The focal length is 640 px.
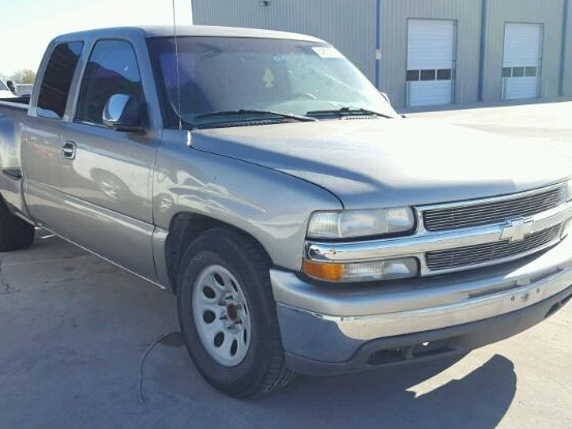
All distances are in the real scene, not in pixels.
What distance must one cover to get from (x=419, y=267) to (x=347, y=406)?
0.95 metres

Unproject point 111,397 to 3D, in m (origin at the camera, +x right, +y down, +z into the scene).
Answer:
(-0.93, 0.98, 3.37)

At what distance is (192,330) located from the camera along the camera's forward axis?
11.4 ft

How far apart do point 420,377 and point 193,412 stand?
4.18ft

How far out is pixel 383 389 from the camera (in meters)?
3.46

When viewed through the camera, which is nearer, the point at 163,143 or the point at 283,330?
the point at 283,330

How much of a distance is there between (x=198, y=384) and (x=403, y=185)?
1638 millimetres

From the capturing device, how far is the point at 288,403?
3.31m

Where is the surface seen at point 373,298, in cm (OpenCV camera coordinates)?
(37, 35, 267)

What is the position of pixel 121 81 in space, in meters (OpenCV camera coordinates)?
(-1.07, -0.87, 4.14)

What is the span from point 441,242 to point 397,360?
55 centimetres

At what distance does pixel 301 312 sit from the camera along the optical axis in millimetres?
2746

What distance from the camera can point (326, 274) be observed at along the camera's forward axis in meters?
2.73

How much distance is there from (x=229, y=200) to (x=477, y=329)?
1.29 metres

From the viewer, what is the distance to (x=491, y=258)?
2.98 metres

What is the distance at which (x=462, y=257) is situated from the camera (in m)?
2.88

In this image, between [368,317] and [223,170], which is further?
[223,170]

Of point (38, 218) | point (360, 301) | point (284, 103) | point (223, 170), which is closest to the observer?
point (360, 301)

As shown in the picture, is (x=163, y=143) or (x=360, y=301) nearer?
(x=360, y=301)

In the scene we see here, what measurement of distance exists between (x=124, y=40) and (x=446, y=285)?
2642mm

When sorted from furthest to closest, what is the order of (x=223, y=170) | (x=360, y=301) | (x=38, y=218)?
(x=38, y=218)
(x=223, y=170)
(x=360, y=301)

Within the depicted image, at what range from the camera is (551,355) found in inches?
151

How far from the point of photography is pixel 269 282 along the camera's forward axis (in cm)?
294
